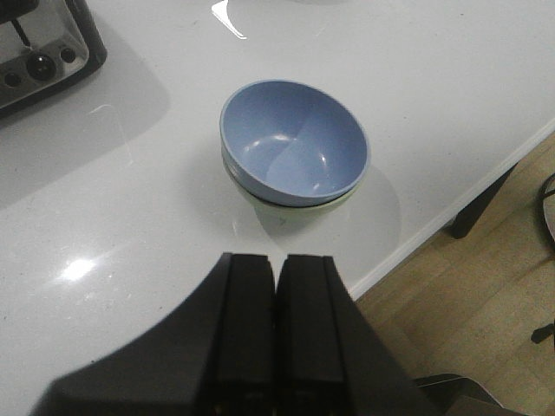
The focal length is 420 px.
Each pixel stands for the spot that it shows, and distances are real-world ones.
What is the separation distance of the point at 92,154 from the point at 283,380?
0.43 metres

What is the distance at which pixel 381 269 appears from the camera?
384 mm

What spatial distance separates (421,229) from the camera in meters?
0.40

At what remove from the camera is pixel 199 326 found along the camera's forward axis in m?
0.08

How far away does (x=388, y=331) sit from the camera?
1.15 m

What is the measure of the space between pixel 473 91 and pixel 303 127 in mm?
223

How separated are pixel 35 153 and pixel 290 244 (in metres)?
0.28

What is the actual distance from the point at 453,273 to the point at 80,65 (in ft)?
3.68

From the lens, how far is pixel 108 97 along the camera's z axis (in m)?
0.49

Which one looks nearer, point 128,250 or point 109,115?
point 128,250

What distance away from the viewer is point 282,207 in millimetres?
343

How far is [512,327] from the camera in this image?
1.16 m

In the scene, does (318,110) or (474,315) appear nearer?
(318,110)

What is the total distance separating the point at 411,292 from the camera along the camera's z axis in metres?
1.21

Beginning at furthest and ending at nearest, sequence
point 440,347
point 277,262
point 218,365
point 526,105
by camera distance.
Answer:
1. point 440,347
2. point 526,105
3. point 277,262
4. point 218,365

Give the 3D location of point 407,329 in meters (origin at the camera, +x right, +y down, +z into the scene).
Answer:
(0.347, 0.380, 1.151)

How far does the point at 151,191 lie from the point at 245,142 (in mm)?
107

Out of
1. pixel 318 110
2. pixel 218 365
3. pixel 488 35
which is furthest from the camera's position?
pixel 488 35

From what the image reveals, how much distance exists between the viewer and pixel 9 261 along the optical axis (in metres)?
0.38

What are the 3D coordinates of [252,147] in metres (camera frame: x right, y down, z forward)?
(-0.025, -0.040, 0.418)

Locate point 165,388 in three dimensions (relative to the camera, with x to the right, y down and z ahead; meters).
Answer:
(-0.017, 0.029, 0.063)

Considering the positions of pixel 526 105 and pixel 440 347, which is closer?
pixel 526 105

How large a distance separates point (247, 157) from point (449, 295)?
999 mm
